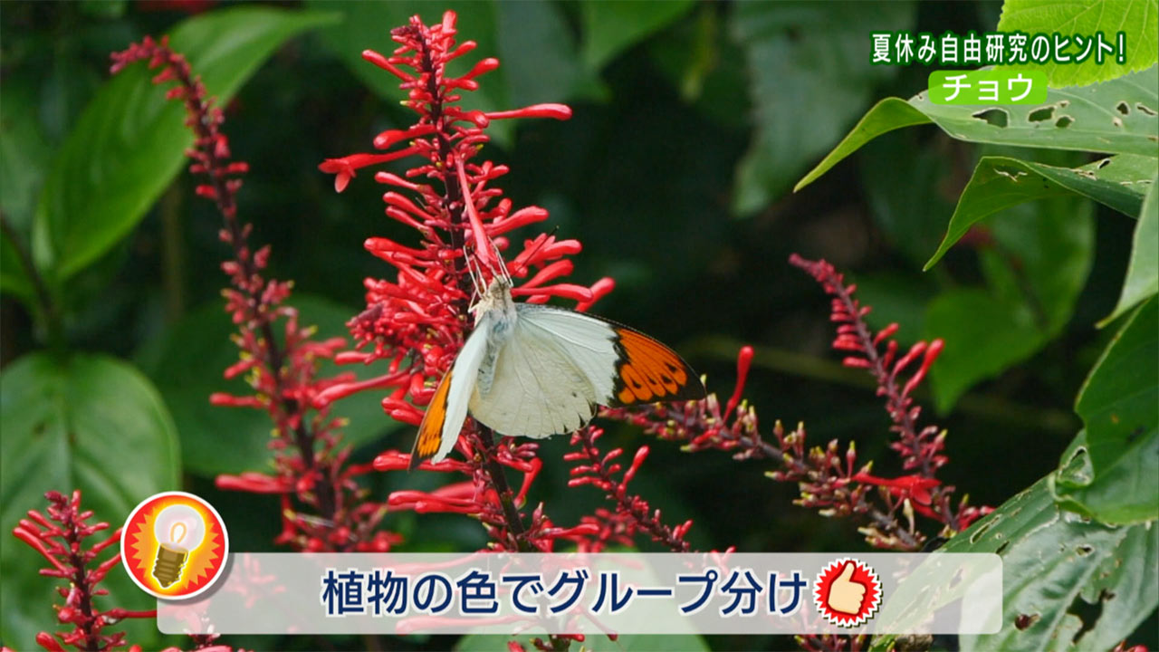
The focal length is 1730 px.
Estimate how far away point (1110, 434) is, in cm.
40.2
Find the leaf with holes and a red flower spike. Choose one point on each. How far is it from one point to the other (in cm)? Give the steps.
Leaf with holes: at (1042, 185), depth ≈ 45.3 cm
Red flower spike: at (270, 353), depth ≈ 53.7 cm
Difference in the image plane ≈ 22.2 cm
Depth difference = 53.7 - 45.3 = 8.4 cm
Straight-line distance = √(difference in the image plane² + depth difference²) = √(22.2² + 8.4²) = 23.7 cm
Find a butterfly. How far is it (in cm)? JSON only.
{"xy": [545, 372], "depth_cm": 46.8}
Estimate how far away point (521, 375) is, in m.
0.47
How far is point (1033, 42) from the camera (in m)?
0.48
